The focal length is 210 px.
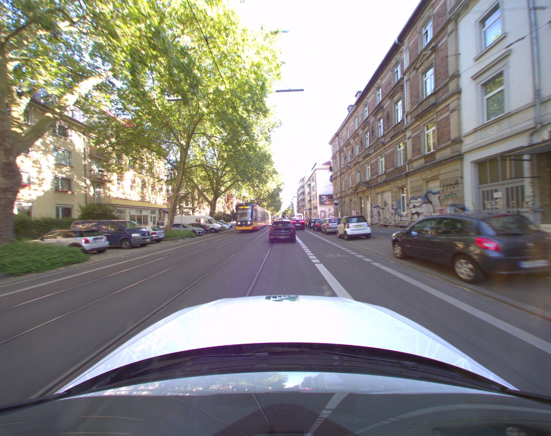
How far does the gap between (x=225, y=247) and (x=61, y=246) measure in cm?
716

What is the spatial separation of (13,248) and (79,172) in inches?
766

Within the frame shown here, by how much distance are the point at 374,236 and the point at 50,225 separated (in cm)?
2430

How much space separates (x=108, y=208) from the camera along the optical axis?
26035 millimetres

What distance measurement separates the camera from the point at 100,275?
20.7ft

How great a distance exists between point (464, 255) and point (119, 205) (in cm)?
3426

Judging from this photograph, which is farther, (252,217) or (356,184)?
(356,184)

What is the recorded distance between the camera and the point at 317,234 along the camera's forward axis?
61.1 ft

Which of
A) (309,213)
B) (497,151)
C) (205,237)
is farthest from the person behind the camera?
(309,213)

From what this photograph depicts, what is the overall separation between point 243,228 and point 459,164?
19.2 m

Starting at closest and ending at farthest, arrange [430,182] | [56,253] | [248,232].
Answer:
[56,253], [430,182], [248,232]

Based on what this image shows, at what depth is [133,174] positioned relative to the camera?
3088cm

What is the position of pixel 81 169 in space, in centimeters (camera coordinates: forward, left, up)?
(2274, 2183, 513)

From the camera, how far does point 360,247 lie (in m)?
10.2

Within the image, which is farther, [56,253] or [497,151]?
[497,151]

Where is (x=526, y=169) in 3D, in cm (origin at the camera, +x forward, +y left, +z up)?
(852, -1021, 191)

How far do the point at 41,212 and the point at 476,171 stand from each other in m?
33.1

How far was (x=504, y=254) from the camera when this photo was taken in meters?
4.11

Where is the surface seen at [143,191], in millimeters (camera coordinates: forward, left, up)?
(33230, 21868, 4058)

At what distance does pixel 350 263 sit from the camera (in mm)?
6691

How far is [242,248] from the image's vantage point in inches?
424

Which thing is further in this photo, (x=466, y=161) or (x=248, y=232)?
(x=248, y=232)

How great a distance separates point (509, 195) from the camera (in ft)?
31.0
